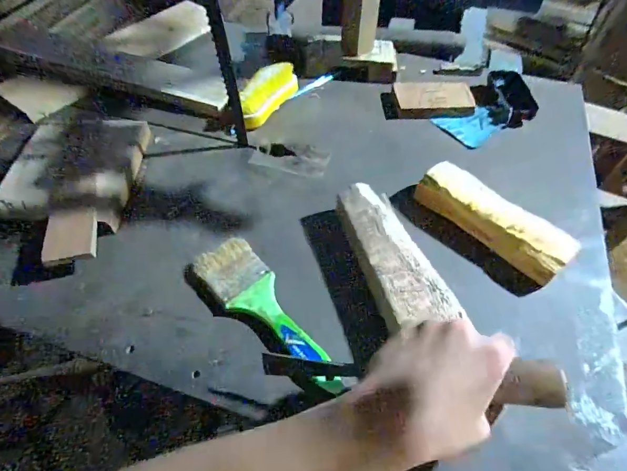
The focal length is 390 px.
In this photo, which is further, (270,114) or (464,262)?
(270,114)

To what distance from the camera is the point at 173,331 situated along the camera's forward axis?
1.238 feet

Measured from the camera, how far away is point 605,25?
3.228ft

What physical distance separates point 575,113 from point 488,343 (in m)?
0.577

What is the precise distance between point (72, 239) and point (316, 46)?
46.6cm

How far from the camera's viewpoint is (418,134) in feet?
1.859

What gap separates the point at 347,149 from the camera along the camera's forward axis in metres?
0.535

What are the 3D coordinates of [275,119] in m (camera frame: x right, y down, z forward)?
(-0.057, -0.174, 0.580)

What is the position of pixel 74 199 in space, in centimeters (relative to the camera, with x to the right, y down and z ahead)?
(-26.7, -4.0, 43.3)

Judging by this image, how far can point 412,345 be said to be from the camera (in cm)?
27.2

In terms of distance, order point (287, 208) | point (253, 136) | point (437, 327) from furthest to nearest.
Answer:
point (253, 136) > point (287, 208) > point (437, 327)

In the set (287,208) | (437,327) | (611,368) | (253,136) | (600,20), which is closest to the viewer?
(437,327)

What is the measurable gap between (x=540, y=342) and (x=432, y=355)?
195mm

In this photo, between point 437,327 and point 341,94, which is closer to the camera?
point 437,327

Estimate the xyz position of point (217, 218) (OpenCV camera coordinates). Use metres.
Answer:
(-0.118, -0.020, 0.474)

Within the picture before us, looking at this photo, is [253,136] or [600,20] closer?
[253,136]

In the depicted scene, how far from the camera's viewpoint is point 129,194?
0.463 meters

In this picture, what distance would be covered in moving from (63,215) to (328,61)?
44.8 centimetres

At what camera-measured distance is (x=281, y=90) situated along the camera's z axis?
0.578 meters

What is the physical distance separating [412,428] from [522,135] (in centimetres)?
64.5

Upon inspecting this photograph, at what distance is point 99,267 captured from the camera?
394 millimetres

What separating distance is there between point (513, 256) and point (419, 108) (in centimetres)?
27.5

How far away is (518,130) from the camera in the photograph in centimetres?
71.7
